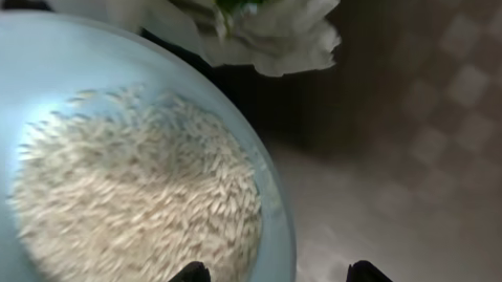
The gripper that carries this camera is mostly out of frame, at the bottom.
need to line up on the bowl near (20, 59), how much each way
Left by 7.0 cm, up by 5.6 cm
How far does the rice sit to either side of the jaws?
Left by 4.9 cm
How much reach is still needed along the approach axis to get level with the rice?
Approximately 3.2 cm
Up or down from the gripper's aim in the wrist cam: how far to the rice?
Up by 0.6 cm
